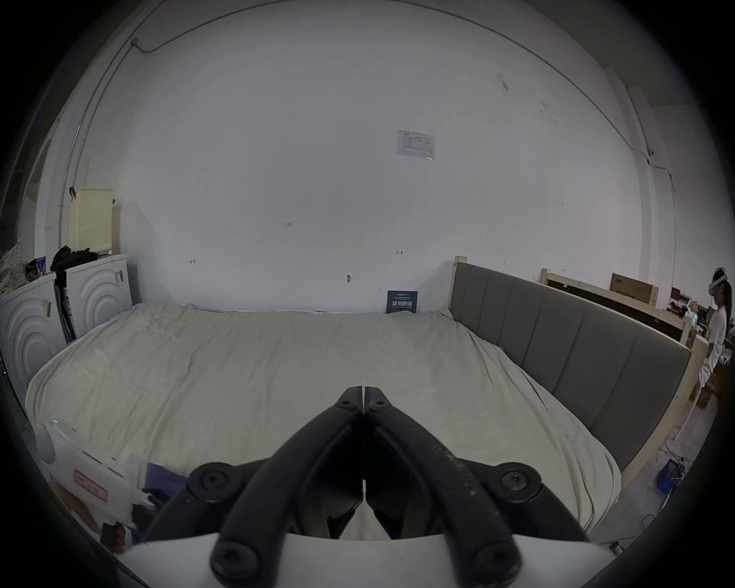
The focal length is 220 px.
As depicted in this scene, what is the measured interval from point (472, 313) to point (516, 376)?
0.424 meters

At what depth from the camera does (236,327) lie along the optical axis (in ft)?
2.783

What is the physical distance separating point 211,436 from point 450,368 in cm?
68.0

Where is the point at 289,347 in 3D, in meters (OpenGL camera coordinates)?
(-0.283, -0.191, -0.739)

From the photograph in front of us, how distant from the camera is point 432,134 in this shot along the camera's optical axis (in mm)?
1017

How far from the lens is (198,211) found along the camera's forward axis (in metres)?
0.985

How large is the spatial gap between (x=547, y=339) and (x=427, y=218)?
2.916 ft

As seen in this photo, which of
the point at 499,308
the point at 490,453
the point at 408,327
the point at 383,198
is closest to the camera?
the point at 490,453

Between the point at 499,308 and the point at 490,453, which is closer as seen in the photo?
the point at 490,453

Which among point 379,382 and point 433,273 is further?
point 433,273

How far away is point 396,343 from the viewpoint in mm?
813

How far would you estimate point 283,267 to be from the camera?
113.3cm

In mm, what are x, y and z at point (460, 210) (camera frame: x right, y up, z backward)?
(546, 499, -1151)

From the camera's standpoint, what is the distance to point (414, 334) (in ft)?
2.936

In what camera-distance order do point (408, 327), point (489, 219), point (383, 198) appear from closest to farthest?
point (408, 327), point (383, 198), point (489, 219)

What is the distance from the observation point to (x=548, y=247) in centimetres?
126.8

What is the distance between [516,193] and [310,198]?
4.369ft

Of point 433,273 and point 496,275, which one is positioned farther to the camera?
point 433,273

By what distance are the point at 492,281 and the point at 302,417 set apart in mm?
825

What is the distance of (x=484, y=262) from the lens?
49.03 inches

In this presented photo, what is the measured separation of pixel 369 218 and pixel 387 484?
1.159 meters

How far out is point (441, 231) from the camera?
3.851 ft

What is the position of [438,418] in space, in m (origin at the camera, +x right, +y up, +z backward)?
(0.166, -0.293, -0.443)
